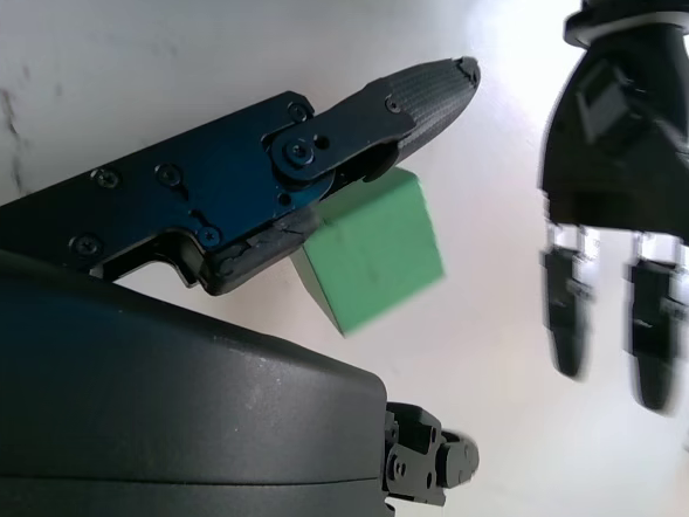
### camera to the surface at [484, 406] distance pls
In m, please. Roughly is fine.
0.43 m

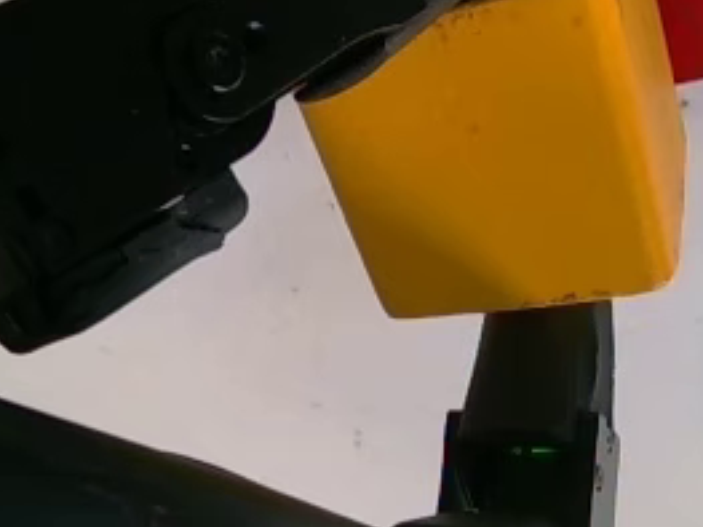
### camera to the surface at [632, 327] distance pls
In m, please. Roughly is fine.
0.28 m

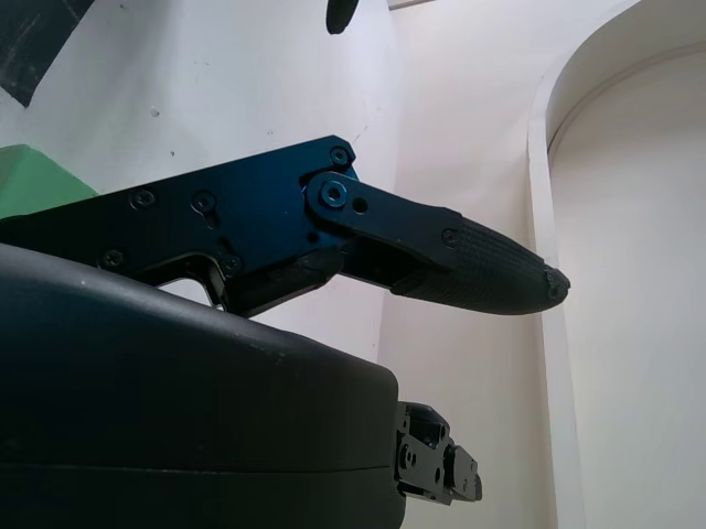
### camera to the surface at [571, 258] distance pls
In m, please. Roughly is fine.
0.69 m

